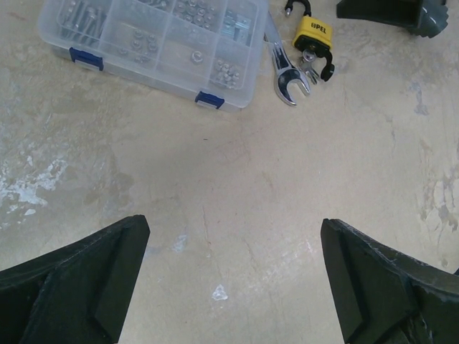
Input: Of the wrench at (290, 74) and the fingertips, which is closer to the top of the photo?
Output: the wrench at (290, 74)
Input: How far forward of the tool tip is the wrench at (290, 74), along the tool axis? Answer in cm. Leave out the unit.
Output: 27.9
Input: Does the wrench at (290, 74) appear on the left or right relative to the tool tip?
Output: right
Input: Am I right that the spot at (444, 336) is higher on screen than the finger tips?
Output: no
